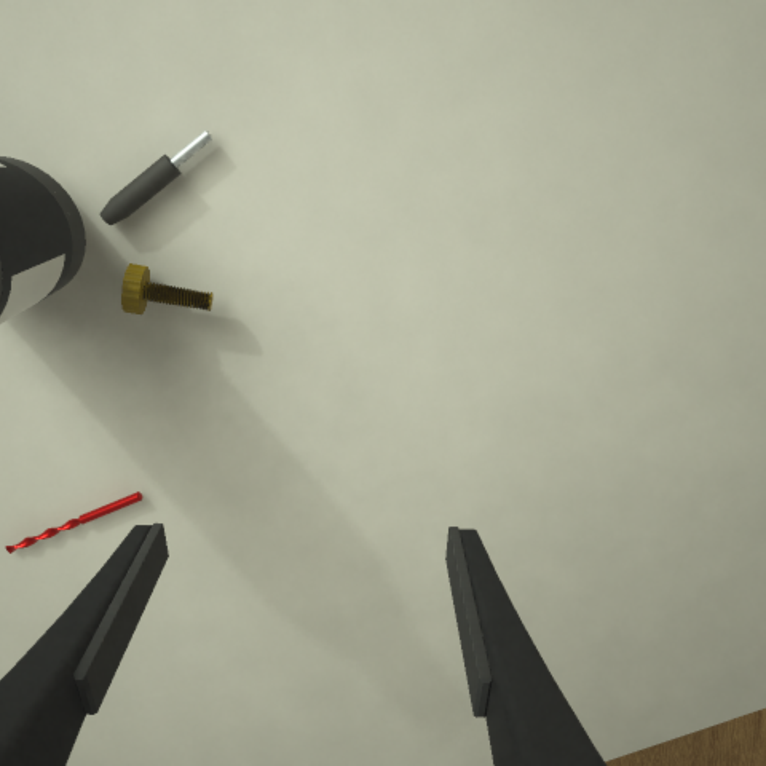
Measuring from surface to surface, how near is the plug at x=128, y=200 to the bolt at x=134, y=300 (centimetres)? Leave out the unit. 1.5
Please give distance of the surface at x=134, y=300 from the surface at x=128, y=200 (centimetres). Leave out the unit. 3.7
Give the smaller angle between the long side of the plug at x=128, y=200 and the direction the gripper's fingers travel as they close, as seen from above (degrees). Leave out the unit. 37
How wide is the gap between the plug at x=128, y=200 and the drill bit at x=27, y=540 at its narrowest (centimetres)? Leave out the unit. 12.1
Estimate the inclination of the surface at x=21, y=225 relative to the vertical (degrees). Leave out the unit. 0
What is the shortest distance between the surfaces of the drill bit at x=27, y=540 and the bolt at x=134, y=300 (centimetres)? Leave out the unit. 8.9
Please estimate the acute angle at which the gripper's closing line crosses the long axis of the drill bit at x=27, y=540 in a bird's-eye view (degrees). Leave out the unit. 22
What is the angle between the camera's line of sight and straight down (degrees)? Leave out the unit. 24
